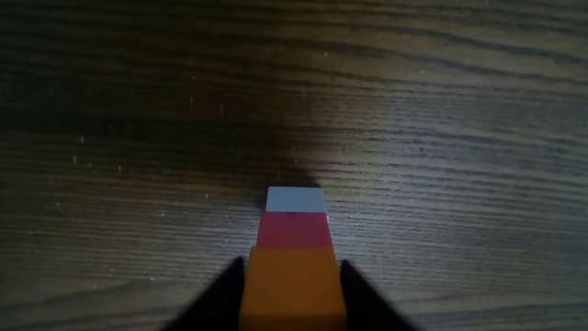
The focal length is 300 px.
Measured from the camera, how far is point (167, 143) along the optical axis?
13.4 centimetres

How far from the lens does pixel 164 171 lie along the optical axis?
5.47 inches

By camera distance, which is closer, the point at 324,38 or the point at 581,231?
the point at 324,38

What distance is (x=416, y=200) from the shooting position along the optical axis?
146 mm

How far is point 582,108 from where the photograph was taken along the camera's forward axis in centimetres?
13.1

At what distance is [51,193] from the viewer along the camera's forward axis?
142 millimetres

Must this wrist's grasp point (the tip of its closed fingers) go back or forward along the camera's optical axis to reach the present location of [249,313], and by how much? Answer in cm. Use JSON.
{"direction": "back", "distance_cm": 2.8}

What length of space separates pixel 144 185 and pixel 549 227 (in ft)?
0.671

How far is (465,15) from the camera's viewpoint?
117mm

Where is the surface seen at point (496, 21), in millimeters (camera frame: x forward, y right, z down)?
(118, 84, -58)

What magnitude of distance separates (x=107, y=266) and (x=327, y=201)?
0.397ft

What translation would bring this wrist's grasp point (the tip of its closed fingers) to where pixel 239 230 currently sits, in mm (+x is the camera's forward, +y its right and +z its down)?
(54, -24, -3)

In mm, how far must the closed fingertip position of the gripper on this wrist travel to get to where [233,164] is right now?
61

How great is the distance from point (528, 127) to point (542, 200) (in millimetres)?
41

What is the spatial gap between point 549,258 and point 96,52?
0.242 meters

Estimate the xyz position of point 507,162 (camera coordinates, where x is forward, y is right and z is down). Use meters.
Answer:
(0.139, 0.104, -0.002)

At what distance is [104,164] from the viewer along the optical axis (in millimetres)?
137

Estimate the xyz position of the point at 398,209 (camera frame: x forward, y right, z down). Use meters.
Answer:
(0.147, 0.055, 0.021)

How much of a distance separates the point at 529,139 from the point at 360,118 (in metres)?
0.080

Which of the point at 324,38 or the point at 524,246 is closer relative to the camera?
the point at 324,38

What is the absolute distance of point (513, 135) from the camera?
0.442 ft

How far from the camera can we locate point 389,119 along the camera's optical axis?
13.2 centimetres

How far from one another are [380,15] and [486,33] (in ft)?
0.146

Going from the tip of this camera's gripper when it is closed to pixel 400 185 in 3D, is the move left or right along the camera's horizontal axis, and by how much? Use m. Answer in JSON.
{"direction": "right", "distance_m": 0.054}

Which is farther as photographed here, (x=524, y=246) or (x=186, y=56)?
(x=524, y=246)
